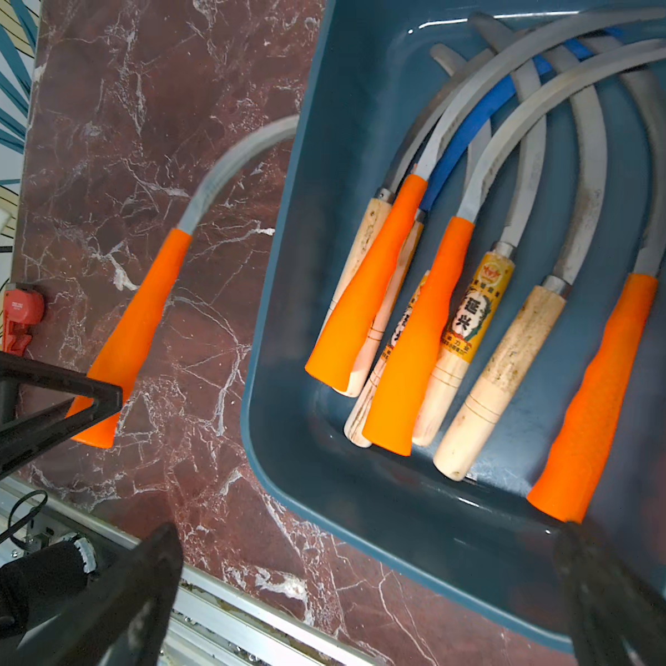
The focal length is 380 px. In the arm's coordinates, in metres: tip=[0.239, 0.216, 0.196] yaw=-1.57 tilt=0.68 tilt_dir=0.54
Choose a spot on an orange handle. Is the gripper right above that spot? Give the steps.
Orange handle: at (565, 489)
Going straight down, the gripper lands at: (461, 438)
Error right in the image: about 0.059 m
Error up in the image: about -0.025 m
Image right, in the arm's axes = (cos(yaw), sin(yaw)) = (cos(-1.57), sin(-1.57)) = (0.001, -1.000)
Image up, in the arm's axes = (-sin(yaw), cos(yaw)) = (1.000, 0.001)
Move = error right * image right + error up * image up = 0.059 * (0.001, -1.000) + (-0.025) * (1.000, 0.001) = (-0.025, -0.059) m
Goal = tip + move = (0.239, 0.216) + (-0.025, -0.059) = (0.214, 0.157) m
Length of the move = sqrt((-0.025)^2 + (-0.059)^2) = 0.064 m
Lined up (within 0.02 m)? 0.064 >= 0.02, so no
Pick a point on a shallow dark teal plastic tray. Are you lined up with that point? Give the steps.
Shallow dark teal plastic tray: at (465, 535)
Going straight down, the gripper lands at: (461, 438)
Error right in the image: about 0.002 m
Error up in the image: about -0.056 m
Image right, in the arm's axes = (cos(yaw), sin(yaw)) = (cos(-1.57), sin(-1.57)) = (0.001, -1.000)
Image up, in the arm's axes = (-sin(yaw), cos(yaw)) = (1.000, 0.001)
Move = error right * image right + error up * image up = 0.002 * (0.001, -1.000) + (-0.056) * (1.000, 0.001) = (-0.056, -0.002) m
Goal = tip + move = (0.239, 0.216) + (-0.056, -0.002) = (0.183, 0.214) m
Length of the move = sqrt((-0.056)^2 + (-0.002)^2) = 0.056 m
Lined up (within 0.02 m)? 0.056 >= 0.02, so no
